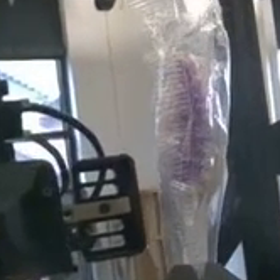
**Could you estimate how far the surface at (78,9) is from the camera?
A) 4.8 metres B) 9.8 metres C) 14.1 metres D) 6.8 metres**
A

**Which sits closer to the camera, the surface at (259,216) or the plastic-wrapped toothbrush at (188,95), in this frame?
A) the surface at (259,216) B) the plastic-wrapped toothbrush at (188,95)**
B

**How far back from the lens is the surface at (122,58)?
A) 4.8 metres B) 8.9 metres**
A

